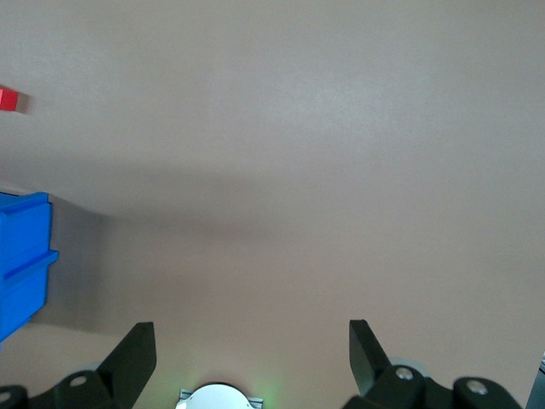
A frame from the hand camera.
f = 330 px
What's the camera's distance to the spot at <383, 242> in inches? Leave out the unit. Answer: 25.9
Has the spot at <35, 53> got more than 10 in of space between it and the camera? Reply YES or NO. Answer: YES.
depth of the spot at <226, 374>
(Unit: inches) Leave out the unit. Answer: 28.7
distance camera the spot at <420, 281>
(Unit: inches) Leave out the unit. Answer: 26.6
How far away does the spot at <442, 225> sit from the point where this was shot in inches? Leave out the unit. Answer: 25.5
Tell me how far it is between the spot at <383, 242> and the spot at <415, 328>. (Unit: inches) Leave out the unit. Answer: 8.3
